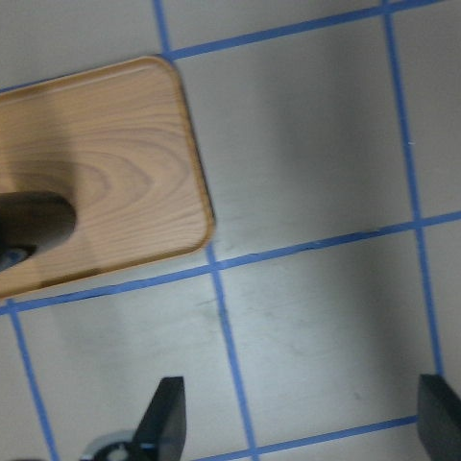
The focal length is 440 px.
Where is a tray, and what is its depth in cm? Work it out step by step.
Position in the image: (98, 163)
Endpoints: (44, 83), (91, 276)
Size in the image = √((91 − 44)² + (276 − 83)²) = 199 px
Physical size ≈ 22.3 cm
Depth = focal length × physical size / size in the image = 440 × 22.3 / 199 = 49.3 cm
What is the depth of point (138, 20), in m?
0.489
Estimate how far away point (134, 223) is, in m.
0.512
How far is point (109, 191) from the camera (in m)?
0.508
